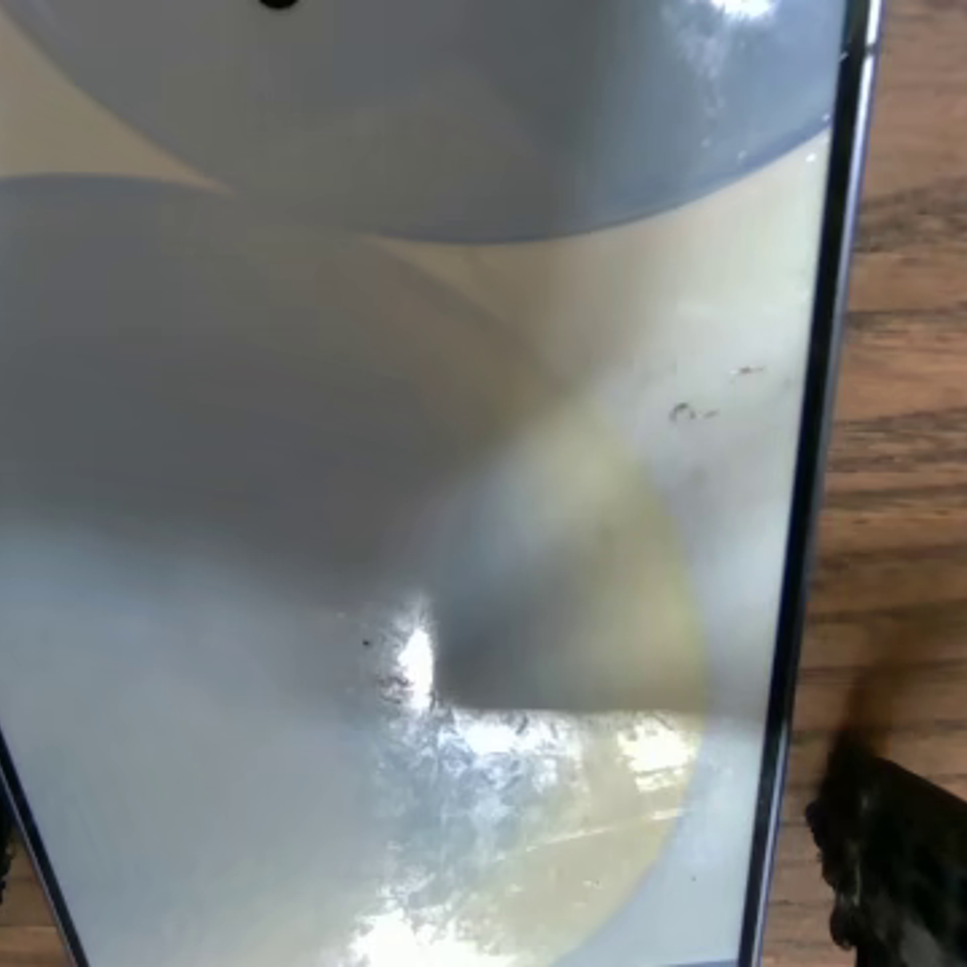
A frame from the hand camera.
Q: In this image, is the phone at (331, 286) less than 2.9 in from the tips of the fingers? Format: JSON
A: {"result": true}
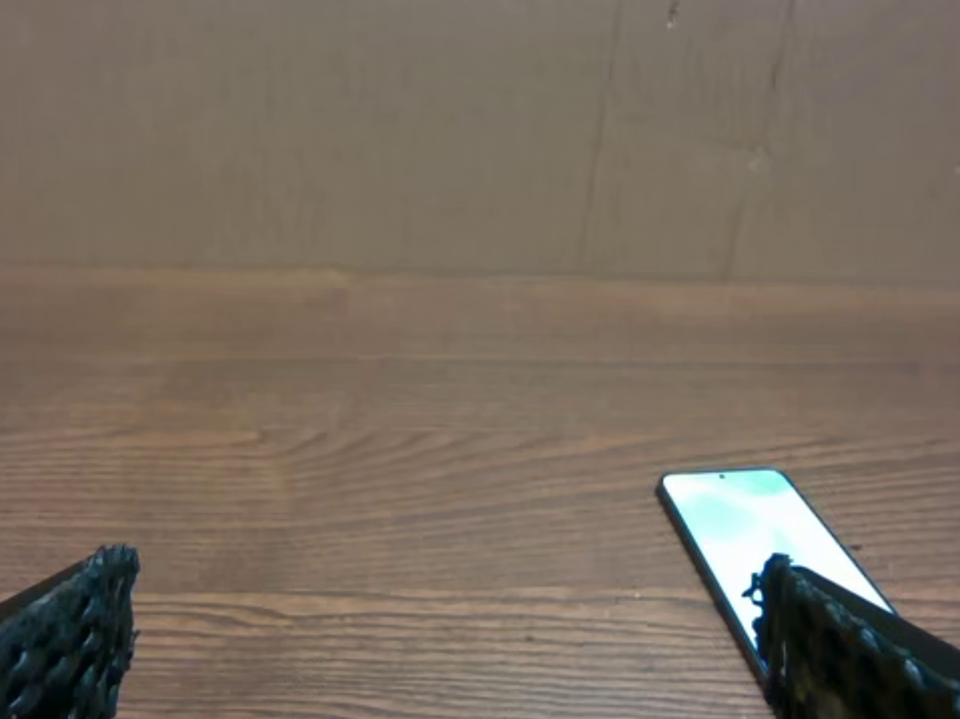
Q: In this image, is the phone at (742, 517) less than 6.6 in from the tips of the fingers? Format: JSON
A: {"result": false}
